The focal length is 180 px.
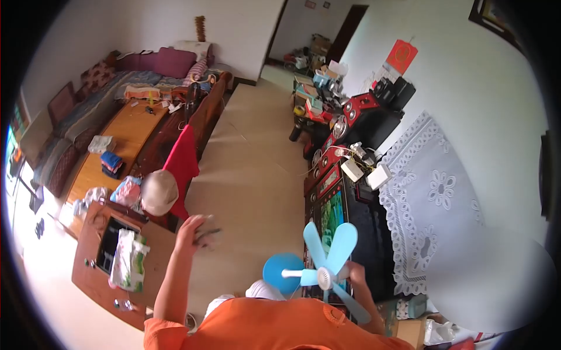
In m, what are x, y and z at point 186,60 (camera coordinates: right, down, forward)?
(-1.151, -1.416, 1.645)

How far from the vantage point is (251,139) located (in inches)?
73.31

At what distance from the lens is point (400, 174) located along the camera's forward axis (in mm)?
940

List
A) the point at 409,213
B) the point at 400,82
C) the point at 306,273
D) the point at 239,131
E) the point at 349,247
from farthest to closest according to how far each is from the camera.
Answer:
1. the point at 239,131
2. the point at 400,82
3. the point at 409,213
4. the point at 306,273
5. the point at 349,247

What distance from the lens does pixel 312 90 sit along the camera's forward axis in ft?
6.564

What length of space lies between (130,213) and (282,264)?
99.2cm

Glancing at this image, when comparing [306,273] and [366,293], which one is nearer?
[366,293]

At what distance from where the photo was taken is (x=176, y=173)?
0.904 metres

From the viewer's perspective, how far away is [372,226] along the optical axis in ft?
3.427

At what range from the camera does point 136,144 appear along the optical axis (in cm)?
126.7

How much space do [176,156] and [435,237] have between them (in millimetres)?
1448

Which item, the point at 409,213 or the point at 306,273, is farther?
the point at 409,213

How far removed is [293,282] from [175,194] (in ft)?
2.873

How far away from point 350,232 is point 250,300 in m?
0.281

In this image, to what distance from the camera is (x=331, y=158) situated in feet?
4.436

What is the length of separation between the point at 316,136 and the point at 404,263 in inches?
56.65

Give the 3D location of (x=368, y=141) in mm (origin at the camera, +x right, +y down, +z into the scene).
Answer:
(752, -289, 1382)

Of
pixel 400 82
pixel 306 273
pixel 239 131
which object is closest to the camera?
pixel 306 273

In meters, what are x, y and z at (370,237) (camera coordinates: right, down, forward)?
(0.609, 0.417, 1.042)

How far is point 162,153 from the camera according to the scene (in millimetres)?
1390

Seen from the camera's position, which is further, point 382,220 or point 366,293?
point 382,220

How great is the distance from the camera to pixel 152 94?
1.566 meters

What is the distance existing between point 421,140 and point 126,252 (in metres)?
1.738
